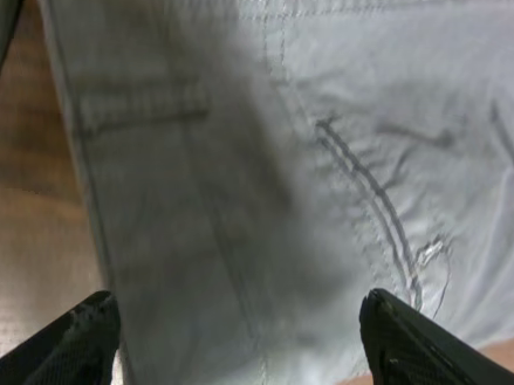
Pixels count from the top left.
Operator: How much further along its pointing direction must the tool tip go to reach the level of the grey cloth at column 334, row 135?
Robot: 12.0 cm.
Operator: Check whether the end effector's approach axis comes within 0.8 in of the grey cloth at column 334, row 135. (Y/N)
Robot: N.
